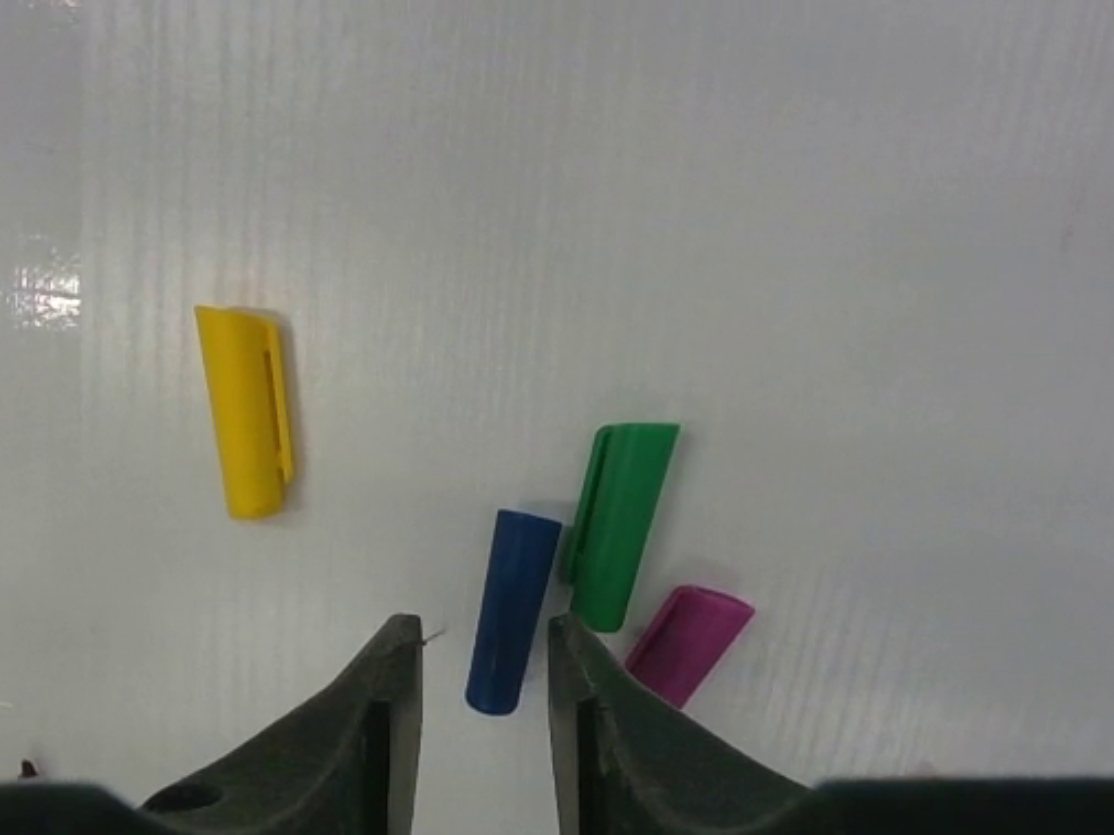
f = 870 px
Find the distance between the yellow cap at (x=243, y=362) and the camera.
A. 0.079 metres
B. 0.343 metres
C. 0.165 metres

C.

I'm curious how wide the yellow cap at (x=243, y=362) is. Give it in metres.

0.013 metres

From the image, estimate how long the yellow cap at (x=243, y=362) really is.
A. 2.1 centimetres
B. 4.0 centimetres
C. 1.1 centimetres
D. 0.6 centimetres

B.

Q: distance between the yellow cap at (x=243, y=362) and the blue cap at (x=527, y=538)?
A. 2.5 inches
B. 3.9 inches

A.

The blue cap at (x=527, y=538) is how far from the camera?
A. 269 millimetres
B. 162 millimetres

B.

